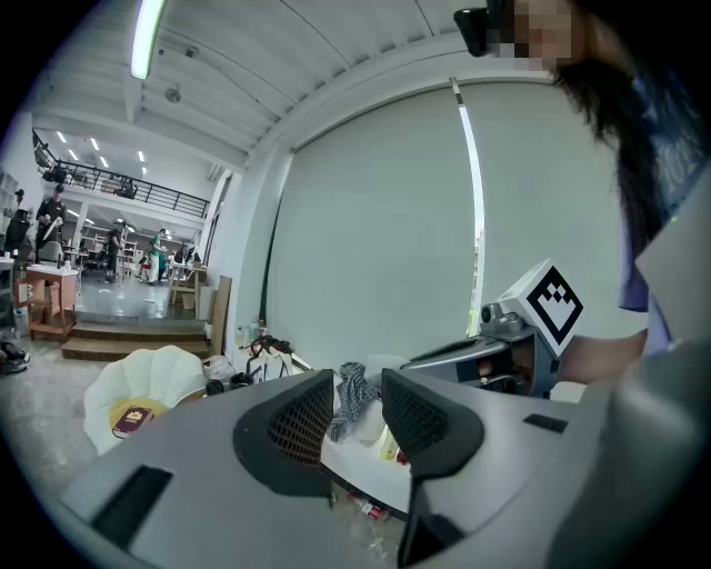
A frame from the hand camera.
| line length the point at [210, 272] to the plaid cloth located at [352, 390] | 3255 mm |
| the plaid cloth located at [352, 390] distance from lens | 622 mm |
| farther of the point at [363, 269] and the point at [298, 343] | the point at [298, 343] |
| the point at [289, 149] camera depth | 1563 mm |
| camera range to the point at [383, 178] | 868 mm |
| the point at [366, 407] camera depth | 623 mm |
